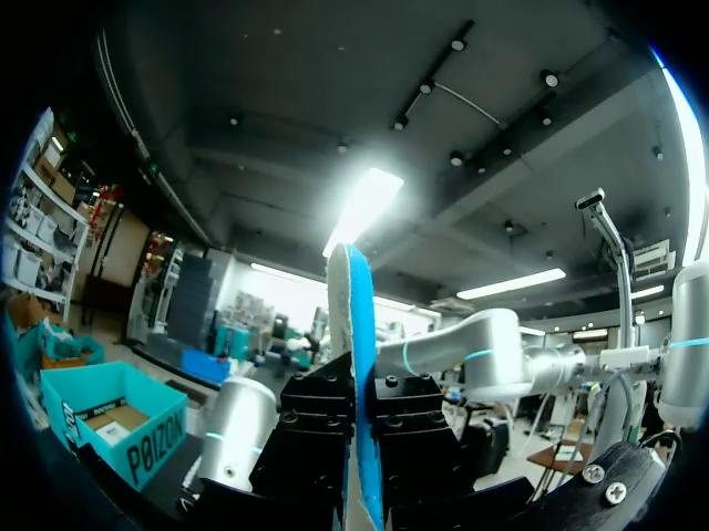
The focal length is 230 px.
Along the optical axis, the surface at [489, 204] lies beyond the surface at [228, 153] by 0.66 metres.
The surface at [330, 135] lies at roughly 2.48 metres from the camera.
The estimated distance from the surface at [197, 156] to the surface at [489, 204] is 4.71 metres.
